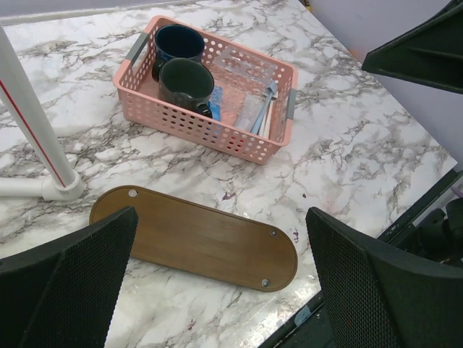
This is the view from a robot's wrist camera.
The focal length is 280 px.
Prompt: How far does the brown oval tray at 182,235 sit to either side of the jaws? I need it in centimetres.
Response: 6.7 cm left.

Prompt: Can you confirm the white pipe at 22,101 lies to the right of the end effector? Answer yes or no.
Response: no

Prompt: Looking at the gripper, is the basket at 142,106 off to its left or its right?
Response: Going by the photo, left.

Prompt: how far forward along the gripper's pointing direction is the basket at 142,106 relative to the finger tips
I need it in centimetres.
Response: About 29.9 cm along the axis.

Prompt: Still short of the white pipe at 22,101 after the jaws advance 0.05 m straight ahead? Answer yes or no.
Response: yes

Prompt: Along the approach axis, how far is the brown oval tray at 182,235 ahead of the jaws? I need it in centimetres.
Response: Estimated 11.7 cm.

